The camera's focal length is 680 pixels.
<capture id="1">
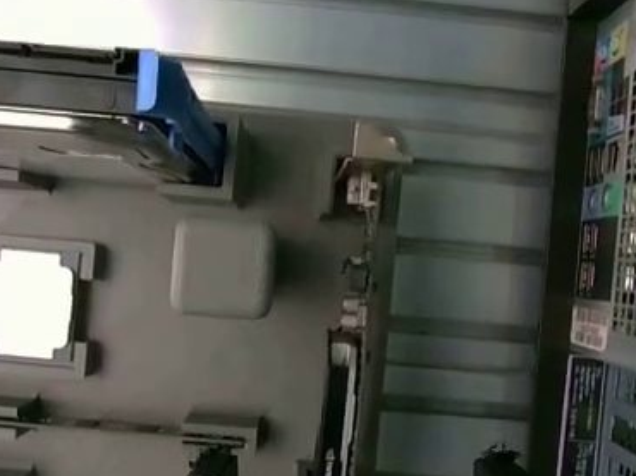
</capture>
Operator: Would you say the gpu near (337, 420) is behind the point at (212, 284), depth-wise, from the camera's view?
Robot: Yes.
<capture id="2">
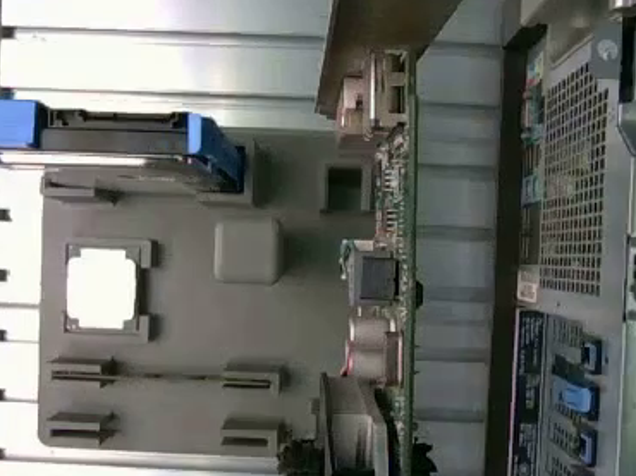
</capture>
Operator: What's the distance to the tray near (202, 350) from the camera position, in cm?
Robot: 43.5 centimetres.
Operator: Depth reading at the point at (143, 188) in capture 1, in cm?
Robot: 33.3 centimetres.
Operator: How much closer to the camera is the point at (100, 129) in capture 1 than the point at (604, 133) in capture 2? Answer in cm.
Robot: 10.8 centimetres.
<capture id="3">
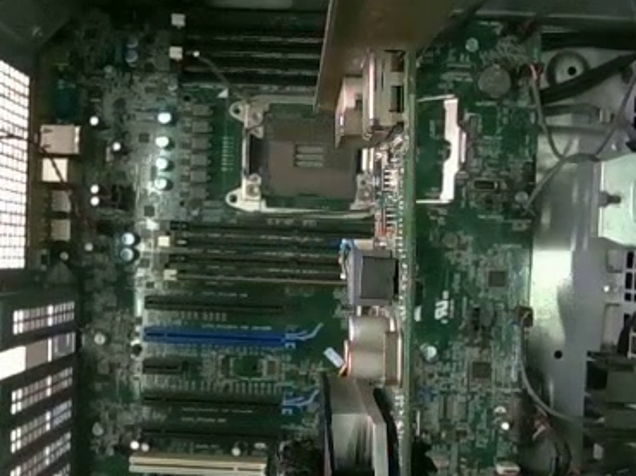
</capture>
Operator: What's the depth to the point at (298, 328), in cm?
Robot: 42.6 centimetres.
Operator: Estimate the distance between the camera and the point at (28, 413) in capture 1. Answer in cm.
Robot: 31.5 centimetres.
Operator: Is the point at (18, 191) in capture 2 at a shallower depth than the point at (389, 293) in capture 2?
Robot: No.
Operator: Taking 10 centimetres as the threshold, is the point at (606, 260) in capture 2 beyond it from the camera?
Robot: Yes.
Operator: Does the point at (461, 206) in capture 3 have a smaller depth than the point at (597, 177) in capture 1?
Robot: No.
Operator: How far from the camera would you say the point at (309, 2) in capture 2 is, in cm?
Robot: 44.5 centimetres.
